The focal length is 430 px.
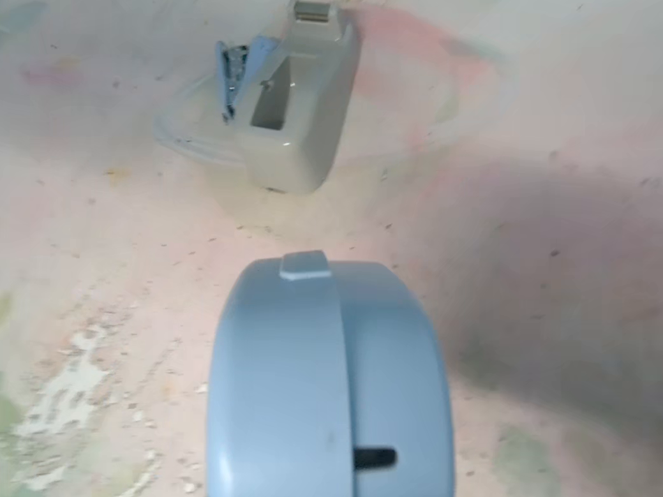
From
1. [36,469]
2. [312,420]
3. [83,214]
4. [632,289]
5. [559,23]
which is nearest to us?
[312,420]

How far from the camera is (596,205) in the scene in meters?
0.271

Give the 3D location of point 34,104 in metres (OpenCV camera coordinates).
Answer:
(-0.271, -0.120, 0.398)

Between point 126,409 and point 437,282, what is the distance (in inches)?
8.74

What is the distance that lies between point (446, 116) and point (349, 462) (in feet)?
0.930

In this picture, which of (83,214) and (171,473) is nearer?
(171,473)

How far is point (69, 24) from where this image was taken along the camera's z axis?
423mm

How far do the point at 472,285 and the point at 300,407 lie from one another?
221 millimetres

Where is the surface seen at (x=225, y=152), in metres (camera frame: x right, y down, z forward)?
(-0.082, -0.068, 0.337)

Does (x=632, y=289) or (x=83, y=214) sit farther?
(x=83, y=214)

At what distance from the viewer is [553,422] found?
9.19 inches

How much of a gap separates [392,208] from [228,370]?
236 millimetres

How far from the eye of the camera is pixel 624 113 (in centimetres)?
28.9

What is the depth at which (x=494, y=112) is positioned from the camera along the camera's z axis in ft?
1.002

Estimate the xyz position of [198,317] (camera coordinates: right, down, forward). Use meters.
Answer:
(-0.093, 0.046, 0.295)

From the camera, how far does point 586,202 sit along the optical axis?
0.273m

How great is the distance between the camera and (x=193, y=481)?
0.258m

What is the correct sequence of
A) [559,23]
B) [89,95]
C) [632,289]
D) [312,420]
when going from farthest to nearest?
[89,95] → [559,23] → [632,289] → [312,420]

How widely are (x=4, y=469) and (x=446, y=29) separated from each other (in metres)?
0.434

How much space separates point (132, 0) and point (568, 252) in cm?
42.1

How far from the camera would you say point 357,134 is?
0.319 metres

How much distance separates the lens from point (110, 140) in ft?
1.198
